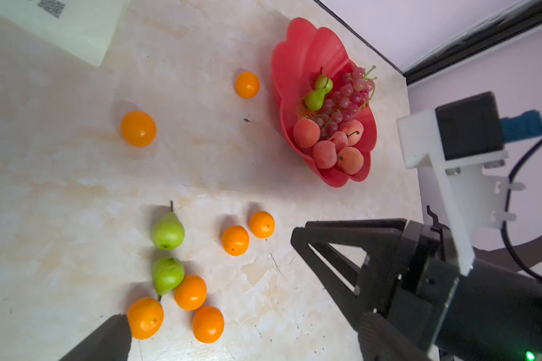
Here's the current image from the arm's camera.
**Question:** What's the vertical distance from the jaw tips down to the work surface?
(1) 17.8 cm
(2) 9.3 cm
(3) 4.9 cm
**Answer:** (1)

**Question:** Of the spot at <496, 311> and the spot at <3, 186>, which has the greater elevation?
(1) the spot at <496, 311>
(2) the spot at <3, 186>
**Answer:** (1)

